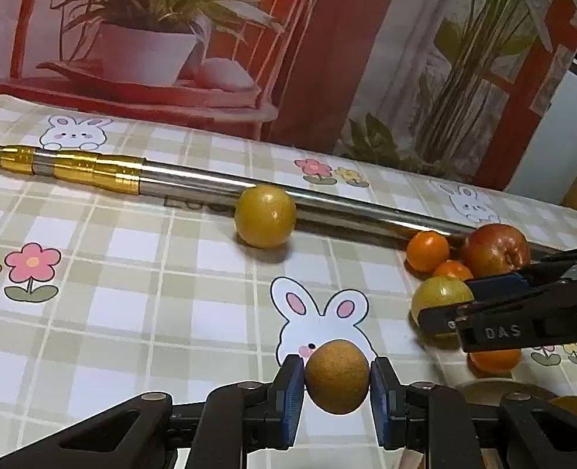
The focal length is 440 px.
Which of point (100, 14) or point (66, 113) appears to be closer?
point (66, 113)

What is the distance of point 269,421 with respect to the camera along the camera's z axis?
0.322ft

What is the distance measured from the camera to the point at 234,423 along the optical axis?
0.086 m

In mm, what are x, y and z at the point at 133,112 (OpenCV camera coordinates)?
(-238, -186, 616)

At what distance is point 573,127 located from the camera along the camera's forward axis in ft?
3.274

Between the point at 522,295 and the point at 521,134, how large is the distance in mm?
674

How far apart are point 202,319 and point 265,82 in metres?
0.465

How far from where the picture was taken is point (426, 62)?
642 mm

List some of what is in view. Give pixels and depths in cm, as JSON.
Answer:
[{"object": "brown fruit", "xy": [337, 377], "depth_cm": 13.5}, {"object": "telescopic pole", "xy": [203, 183], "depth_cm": 34.3}, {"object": "checked cloth", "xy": [121, 276], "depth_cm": 27.4}, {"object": "yellow-green fruit", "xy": [265, 216], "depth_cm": 31.2}]

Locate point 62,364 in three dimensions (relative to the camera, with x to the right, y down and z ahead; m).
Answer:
(-0.128, 0.069, 0.211)

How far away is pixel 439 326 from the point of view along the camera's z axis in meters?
0.259

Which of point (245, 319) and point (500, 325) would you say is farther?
point (245, 319)

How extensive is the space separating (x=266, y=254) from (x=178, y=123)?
396mm

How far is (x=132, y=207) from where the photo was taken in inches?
13.04

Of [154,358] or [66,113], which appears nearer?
[154,358]

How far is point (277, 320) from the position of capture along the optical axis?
282 millimetres

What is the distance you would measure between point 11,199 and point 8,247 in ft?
0.191

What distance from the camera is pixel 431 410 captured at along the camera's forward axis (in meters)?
0.089
